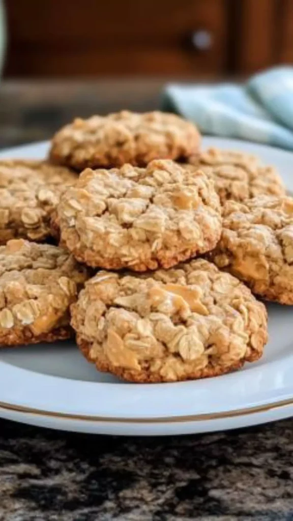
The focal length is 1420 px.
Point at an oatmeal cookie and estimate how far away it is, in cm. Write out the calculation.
Position in the image: (169, 323)
Edges: (72, 323), (266, 323)
Apparent size = 266 - 72 = 194 px
Real size: about 6.8 cm
Depth = focal length * real size / apparent size = 1420 * 6.8 / 194 = 49.8 cm
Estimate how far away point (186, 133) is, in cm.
64.4
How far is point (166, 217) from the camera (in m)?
0.517
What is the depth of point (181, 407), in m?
0.475
